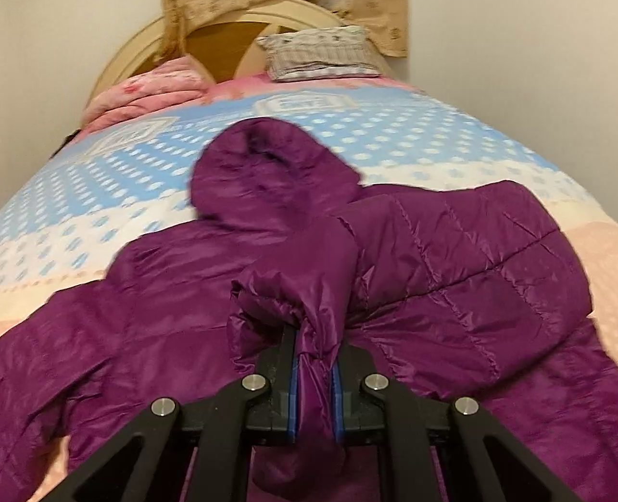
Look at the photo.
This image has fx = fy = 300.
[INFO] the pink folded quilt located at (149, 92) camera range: 1009 millimeters
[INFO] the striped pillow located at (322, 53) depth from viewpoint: 1242 millimeters
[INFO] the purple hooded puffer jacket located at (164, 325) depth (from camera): 222 millimeters
